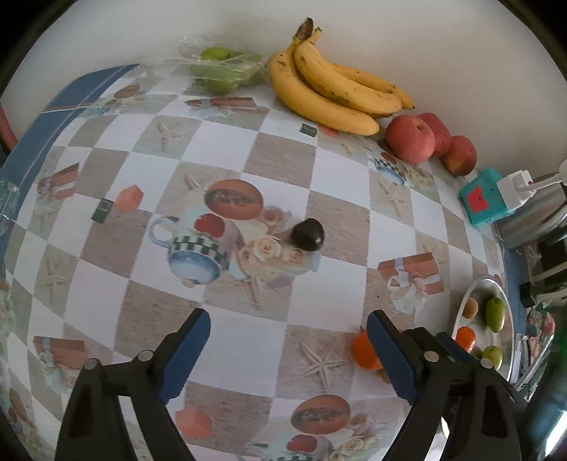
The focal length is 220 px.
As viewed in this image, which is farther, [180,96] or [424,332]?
[180,96]

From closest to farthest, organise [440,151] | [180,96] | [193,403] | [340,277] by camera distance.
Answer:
[193,403], [340,277], [180,96], [440,151]

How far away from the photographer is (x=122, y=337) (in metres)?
0.126

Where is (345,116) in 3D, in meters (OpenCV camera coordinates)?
(0.072, -0.165, 0.227)

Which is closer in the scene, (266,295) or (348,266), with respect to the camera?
(266,295)

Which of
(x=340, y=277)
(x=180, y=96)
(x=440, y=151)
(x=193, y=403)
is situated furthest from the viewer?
(x=440, y=151)

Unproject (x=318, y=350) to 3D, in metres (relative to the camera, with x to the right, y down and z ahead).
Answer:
(0.025, 0.080, 0.161)

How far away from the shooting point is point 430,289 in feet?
0.672

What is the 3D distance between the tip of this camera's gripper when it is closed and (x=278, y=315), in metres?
0.037

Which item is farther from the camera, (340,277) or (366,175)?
(366,175)

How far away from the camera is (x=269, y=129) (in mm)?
222

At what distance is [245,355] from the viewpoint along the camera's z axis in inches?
5.79

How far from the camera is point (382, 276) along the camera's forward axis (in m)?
0.195

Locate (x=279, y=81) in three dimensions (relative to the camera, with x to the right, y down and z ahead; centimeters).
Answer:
(-1.0, -21.1, 21.4)

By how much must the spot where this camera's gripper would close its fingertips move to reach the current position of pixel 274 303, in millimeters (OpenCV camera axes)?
(-10, 7, 35)

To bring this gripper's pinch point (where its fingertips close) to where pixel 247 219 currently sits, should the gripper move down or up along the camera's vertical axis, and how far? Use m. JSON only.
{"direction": "up", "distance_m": 0.061}

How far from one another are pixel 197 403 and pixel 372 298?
175mm

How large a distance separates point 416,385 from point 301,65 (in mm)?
313

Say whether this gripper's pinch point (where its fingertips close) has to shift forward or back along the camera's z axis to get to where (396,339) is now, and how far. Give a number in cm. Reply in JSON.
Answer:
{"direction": "back", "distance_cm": 5.2}

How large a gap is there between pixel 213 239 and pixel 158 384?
128 mm

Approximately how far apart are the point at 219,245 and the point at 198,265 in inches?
0.93

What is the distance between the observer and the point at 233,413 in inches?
5.07

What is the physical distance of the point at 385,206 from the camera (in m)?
0.223

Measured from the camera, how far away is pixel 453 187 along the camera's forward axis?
291mm

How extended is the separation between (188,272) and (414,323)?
0.218 meters

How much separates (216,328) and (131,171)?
0.176m

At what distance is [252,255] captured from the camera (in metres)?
0.174
